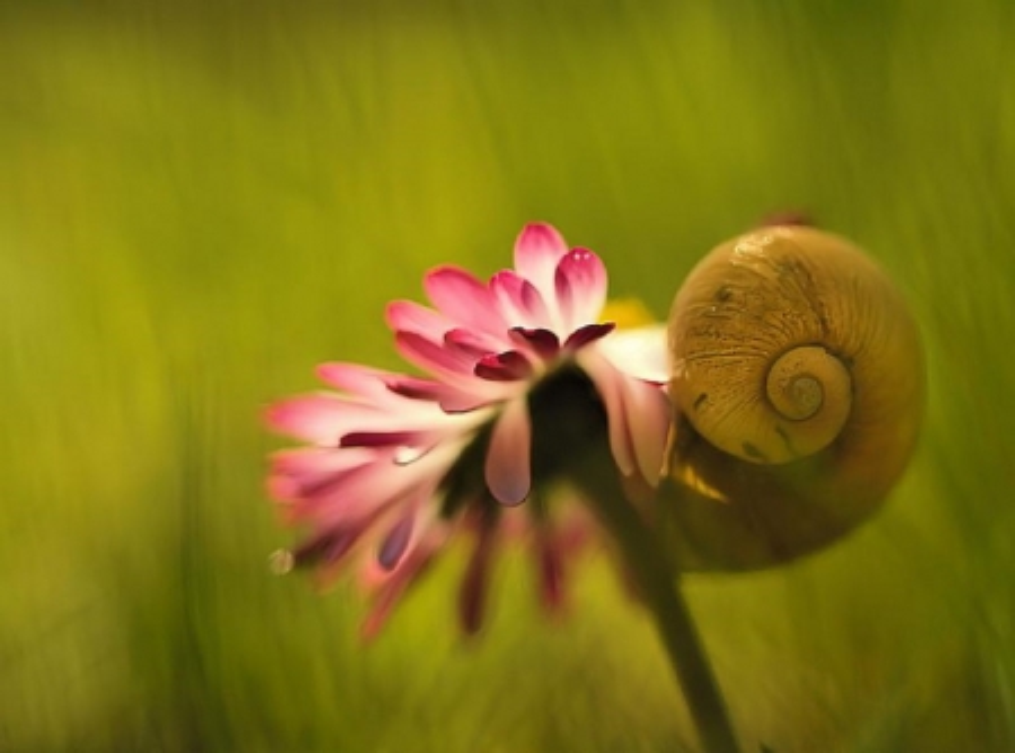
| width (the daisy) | 2.4 centimetres. |
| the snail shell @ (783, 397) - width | 1.8 centimetres. |
